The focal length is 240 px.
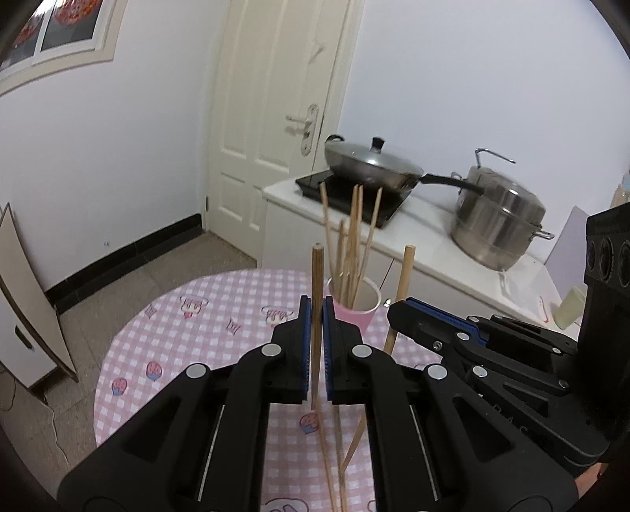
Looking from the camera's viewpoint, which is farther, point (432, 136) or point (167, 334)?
point (432, 136)

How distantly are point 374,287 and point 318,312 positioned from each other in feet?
0.80

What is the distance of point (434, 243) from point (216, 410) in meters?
0.65

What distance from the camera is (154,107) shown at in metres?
1.01

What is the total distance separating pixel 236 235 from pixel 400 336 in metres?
1.40

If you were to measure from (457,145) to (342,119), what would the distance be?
0.48 metres

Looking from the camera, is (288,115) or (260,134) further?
(260,134)

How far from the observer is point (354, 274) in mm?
357

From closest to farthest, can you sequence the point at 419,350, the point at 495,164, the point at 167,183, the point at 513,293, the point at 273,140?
the point at 419,350
the point at 513,293
the point at 495,164
the point at 273,140
the point at 167,183

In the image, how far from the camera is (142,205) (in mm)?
1255

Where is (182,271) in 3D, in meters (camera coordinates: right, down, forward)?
(-0.831, 0.177, 1.340)

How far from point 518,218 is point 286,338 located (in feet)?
2.06

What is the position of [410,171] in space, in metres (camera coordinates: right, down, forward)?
(0.281, -0.216, 0.676)

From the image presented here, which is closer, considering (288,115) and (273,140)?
(288,115)

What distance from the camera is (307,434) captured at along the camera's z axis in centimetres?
23.7

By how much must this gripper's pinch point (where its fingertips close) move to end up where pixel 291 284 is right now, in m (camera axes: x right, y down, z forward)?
(-0.049, 0.046, 0.341)

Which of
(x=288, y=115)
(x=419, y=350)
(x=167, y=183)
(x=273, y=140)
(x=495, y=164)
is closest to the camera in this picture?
(x=419, y=350)

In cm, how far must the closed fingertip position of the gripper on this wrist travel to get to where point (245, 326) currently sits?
28.2

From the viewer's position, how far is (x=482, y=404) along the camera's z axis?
0.153 ft

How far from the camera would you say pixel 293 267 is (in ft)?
2.32

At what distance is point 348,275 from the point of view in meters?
0.36

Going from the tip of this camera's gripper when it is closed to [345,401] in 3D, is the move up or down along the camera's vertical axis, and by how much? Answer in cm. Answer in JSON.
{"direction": "down", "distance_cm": 1.7}

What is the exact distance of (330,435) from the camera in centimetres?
24.1

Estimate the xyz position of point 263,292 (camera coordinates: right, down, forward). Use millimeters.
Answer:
(-99, 91, 440)

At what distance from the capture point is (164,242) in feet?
4.91

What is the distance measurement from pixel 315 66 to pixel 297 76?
0.357 ft

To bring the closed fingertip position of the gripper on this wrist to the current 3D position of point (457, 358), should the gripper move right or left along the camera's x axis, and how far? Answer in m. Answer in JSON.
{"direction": "right", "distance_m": 0.062}
